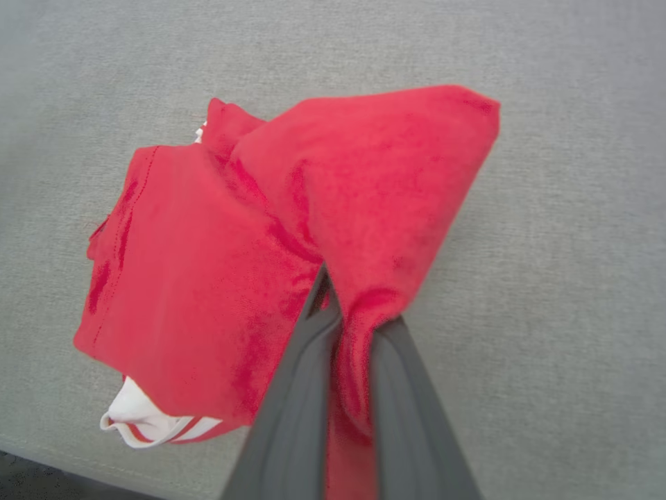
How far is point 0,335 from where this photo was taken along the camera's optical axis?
233 mm

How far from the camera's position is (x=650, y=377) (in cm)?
16.6

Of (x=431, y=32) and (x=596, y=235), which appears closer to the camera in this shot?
(x=596, y=235)

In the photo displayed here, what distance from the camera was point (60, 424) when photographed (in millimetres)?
213

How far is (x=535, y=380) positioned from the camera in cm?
17.5

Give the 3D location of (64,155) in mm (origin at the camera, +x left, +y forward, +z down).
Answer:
(206, 260, -72)

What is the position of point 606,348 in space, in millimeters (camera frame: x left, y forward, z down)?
(-147, 173, 53)

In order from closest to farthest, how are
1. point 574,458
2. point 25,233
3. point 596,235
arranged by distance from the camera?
point 574,458 → point 596,235 → point 25,233

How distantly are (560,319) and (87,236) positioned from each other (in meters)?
0.307

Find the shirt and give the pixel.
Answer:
[201,264]

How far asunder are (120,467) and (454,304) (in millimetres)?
220

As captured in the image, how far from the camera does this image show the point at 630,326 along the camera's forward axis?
17.4 centimetres

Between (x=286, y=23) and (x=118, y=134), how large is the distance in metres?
0.160

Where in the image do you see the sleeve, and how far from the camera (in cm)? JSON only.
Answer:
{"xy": [131, 416], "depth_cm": 17.9}

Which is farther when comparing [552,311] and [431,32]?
[431,32]

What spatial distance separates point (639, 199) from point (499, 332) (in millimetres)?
121

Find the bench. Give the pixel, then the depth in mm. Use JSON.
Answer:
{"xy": [596, 207], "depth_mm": 194}

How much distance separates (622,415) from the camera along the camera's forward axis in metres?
0.164

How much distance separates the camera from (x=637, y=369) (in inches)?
6.61

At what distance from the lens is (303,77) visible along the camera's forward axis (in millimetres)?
250
